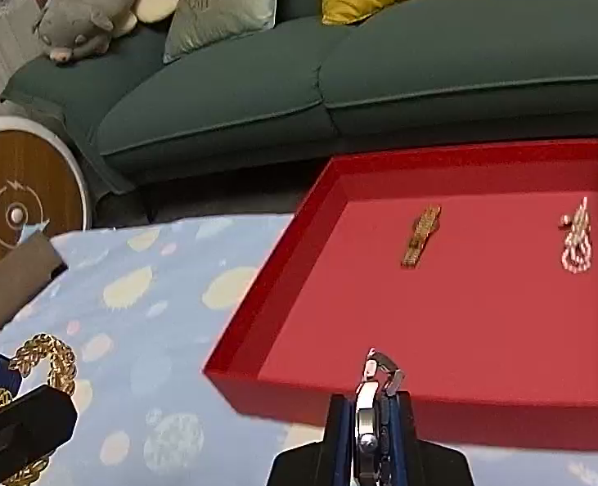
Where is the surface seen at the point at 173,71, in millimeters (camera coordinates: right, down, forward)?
(-347, -462, 1283)

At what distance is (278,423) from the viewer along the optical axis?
30.6 centimetres

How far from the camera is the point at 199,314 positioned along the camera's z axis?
0.428 meters

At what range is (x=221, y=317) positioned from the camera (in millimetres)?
414

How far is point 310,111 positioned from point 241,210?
1.545ft

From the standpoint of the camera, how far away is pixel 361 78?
908 millimetres

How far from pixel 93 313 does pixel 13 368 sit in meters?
0.339

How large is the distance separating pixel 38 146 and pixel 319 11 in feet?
2.771

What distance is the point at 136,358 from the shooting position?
1.353 ft

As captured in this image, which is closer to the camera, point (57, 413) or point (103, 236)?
point (57, 413)

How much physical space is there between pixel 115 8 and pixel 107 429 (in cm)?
131.5

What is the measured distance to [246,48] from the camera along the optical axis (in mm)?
1175

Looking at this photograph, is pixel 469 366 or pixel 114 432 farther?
pixel 114 432

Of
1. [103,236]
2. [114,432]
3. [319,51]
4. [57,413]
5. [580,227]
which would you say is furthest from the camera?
[319,51]

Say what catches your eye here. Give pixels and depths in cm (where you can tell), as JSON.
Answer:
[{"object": "silver watch", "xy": [369, 425], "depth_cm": 10.5}, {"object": "bangle", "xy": [47, 350]}]

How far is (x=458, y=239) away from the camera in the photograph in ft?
1.240

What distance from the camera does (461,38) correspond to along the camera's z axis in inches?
32.30

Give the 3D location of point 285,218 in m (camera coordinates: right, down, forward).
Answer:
(-0.013, -0.025, 0.501)
